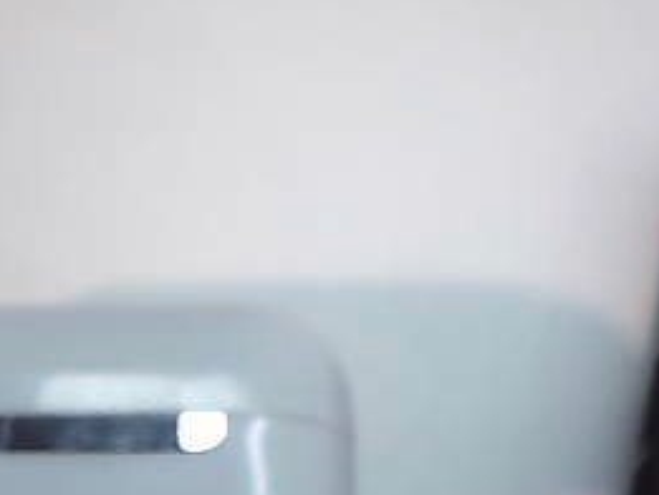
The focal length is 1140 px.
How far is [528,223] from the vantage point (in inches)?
6.20

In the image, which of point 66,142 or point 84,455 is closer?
point 84,455

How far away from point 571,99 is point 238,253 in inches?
2.01

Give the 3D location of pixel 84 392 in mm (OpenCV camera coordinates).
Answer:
(-21, 12, 96)

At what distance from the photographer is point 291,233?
0.160 meters

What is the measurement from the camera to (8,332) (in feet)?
0.332

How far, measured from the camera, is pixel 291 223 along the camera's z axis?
16.1 cm

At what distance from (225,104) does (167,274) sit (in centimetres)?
2.8

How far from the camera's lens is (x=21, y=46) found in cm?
17.7

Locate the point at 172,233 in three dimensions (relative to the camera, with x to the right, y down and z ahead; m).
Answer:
(-0.022, -0.002, 0.162)

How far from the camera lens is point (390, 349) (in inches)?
5.99

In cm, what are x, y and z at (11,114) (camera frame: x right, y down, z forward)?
(-4.9, -2.0, 17.2)

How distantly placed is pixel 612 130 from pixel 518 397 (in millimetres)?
40

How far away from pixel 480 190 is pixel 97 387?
0.078 m

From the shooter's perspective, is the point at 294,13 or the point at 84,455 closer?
the point at 84,455

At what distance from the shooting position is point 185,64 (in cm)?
17.3

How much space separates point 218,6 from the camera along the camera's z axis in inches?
6.94

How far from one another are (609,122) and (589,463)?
1.87 inches

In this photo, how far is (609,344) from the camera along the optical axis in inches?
5.90
